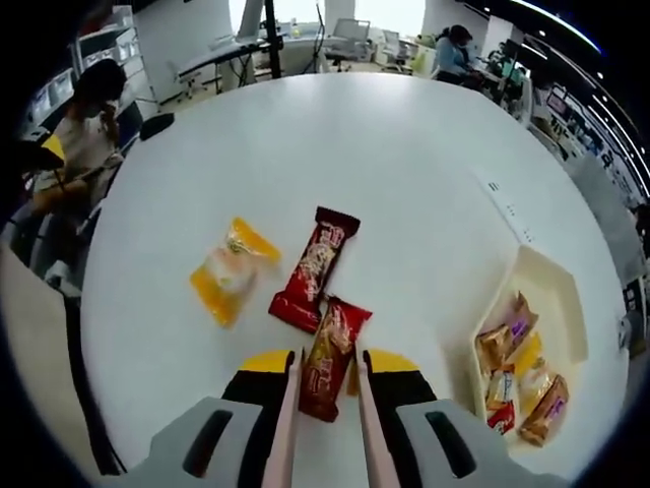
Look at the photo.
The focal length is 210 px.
pixel (478, 172) depth	23.9 centimetres.
pixel (296, 161) distance to camera	22.8 centimetres.
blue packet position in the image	Not in frame.
white table (x, y)	(406, 183)
